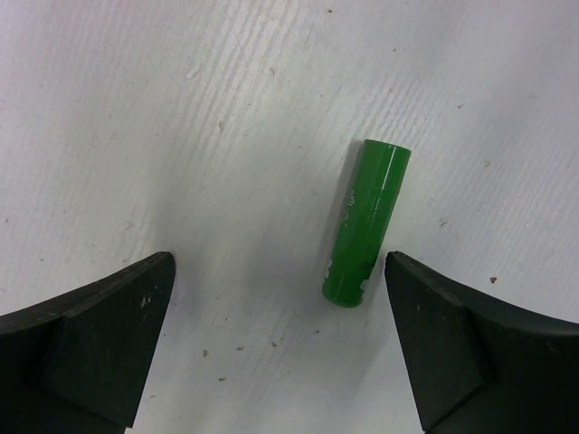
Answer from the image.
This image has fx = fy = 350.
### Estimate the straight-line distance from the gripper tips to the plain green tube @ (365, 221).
4.0 cm

